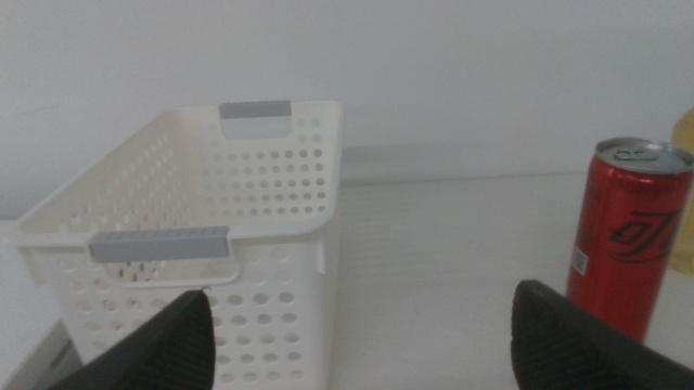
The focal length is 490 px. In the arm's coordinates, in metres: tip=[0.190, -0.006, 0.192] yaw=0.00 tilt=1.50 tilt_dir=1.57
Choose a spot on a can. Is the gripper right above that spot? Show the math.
Can: at (640, 172)
Spot straight below the gripper: below the picture
Offset right in the picture ~ 0.161 m
Offset up in the picture ~ 0.159 m
Picture right, in the arm's axes = (cos(yaw), sin(yaw)) = (cos(0.00), sin(0.00)) = (1.000, 0.000)
Picture up, in the arm's axes = (-sin(yaw), cos(yaw)) = (0.000, 1.000)
Move = offset right * picture right + offset up * picture up = 0.161 * (1.000, 0.000) + 0.159 * (0.000, 1.000) = (0.161, 0.159) m
New position = tip + move = (0.190, -0.006) + (0.161, 0.159) = (0.351, 0.153) m
Distance to move = sqrt(0.161**2 + 0.159**2) = 0.226 m
Lined up (within 0.02 m)? 0.226 >= 0.02, so no
